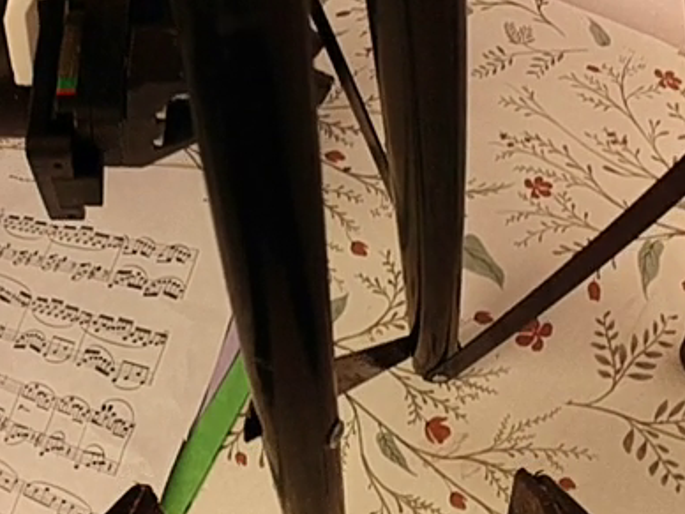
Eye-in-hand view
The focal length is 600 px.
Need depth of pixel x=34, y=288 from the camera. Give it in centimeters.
Approximately 30.2 cm.
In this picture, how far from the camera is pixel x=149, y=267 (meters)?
Approximately 0.301 m.
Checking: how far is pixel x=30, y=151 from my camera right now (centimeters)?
Somewhere near 15.0 cm.
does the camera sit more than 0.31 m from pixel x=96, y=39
No
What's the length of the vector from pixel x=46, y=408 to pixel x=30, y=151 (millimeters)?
Somewhere around 166 mm.
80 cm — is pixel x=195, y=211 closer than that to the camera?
Yes
